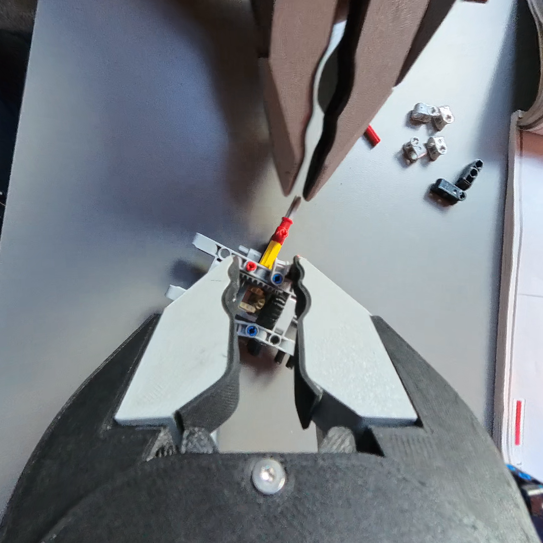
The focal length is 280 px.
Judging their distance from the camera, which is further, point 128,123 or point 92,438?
point 128,123

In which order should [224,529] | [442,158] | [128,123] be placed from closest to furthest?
[224,529]
[128,123]
[442,158]

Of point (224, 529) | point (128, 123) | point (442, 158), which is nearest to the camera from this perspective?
point (224, 529)

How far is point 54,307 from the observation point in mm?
158

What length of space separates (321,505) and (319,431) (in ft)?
0.291

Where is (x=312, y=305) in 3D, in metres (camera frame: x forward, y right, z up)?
(0.098, 0.015, -0.013)

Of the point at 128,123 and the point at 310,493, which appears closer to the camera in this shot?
the point at 310,493

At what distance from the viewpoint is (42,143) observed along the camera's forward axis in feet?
0.545

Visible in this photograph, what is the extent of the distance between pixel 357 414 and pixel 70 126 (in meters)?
0.214

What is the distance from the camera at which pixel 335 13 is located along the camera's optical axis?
0.113m

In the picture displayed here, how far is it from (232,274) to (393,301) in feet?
0.414

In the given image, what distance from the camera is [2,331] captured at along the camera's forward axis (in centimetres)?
15.2

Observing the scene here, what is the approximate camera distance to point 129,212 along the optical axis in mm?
170

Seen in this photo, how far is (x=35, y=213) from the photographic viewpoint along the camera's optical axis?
0.161 metres

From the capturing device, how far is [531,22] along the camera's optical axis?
233mm

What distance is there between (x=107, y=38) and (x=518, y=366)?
35.2 cm

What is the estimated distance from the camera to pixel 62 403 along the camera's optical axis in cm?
15.3

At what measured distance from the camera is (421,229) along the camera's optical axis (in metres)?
0.201

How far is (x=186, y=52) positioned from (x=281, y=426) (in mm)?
248

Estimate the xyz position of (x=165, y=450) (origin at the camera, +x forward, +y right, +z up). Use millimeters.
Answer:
(58, -23, -40)

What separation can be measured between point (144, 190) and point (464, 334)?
0.239 metres

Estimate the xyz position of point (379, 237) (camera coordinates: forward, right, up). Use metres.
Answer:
(0.195, 0.075, 0.022)

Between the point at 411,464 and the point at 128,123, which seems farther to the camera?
the point at 128,123
